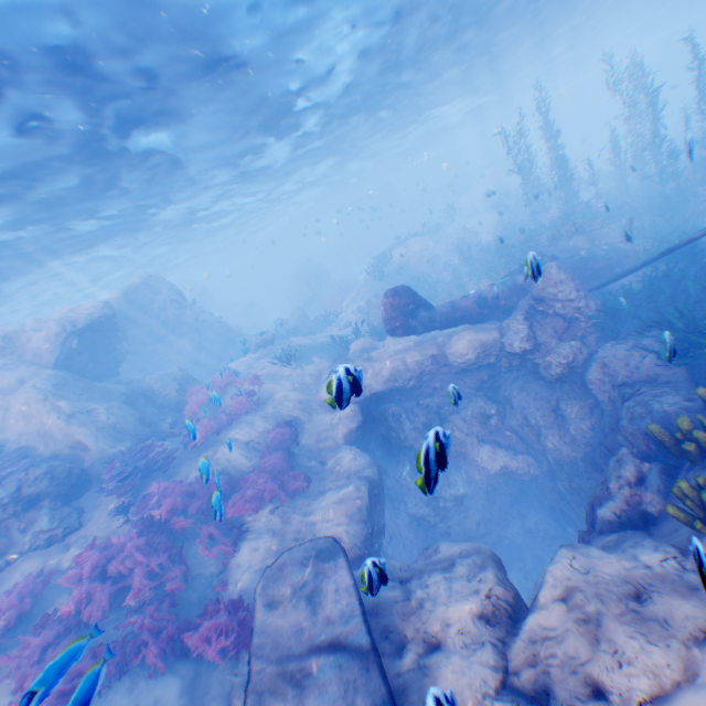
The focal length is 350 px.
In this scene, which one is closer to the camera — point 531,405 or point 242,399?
point 531,405

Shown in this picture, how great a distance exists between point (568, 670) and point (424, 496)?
403 inches

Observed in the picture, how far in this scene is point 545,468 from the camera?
41.6 feet

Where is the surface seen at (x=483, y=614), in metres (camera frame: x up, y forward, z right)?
(-3.98, 5.36, 1.98)

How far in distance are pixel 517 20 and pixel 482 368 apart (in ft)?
73.1

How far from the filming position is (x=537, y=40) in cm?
2702

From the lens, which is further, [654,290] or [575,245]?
[575,245]

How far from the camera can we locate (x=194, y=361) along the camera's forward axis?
85.5ft

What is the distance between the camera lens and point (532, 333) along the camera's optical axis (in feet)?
37.2

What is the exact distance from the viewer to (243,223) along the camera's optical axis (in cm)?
4138

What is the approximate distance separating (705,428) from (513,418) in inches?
286

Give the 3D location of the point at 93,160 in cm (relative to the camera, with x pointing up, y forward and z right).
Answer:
(753, 1380, -1016)

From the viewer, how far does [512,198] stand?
37656 mm

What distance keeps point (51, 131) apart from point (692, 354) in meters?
18.9

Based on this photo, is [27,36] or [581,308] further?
[581,308]

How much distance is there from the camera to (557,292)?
1117 cm

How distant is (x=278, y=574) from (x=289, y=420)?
8.42 m

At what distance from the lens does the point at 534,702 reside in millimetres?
4387

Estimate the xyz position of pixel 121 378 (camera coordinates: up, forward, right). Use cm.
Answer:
(-130, 1769, -1158)

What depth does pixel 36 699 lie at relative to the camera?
3523 millimetres

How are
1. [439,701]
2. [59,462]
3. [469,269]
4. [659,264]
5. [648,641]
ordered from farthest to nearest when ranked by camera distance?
[469,269]
[659,264]
[59,462]
[648,641]
[439,701]

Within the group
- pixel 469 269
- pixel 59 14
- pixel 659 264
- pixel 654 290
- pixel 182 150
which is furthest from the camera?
pixel 469 269

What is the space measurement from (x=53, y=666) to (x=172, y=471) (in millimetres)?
9436
